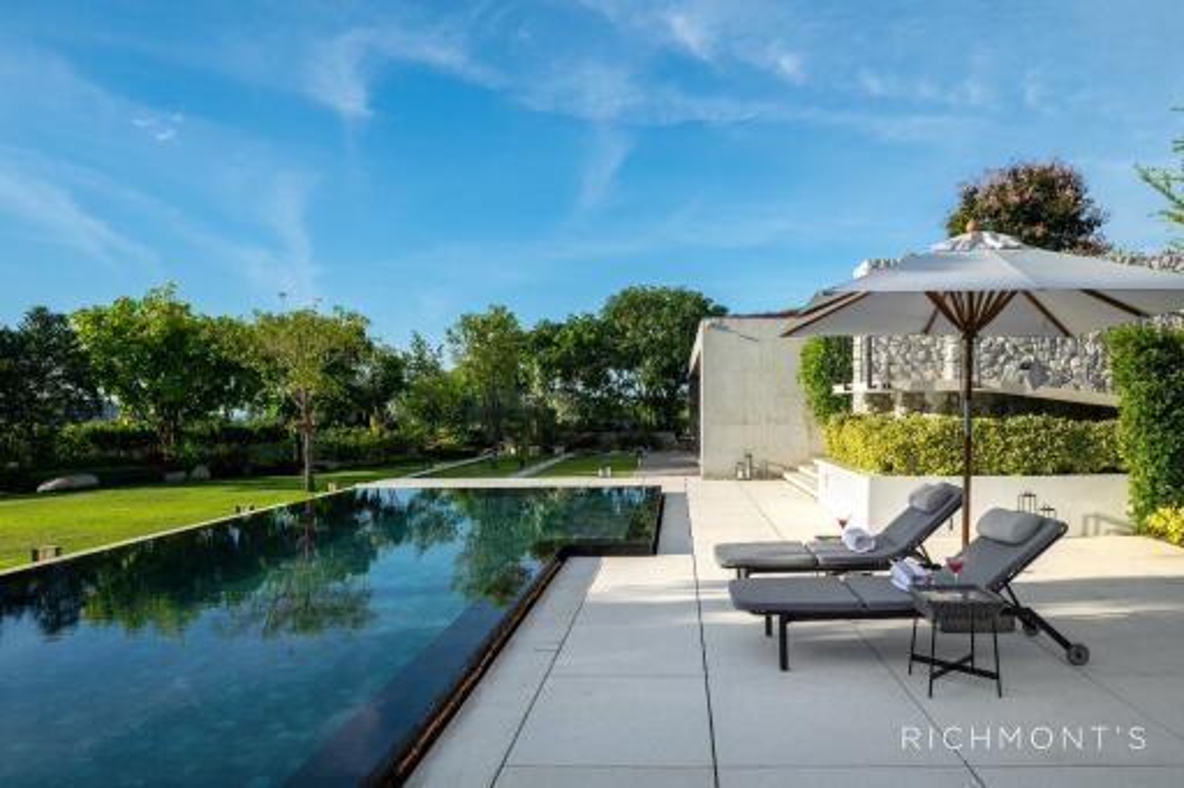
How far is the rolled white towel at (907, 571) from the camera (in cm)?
541.8
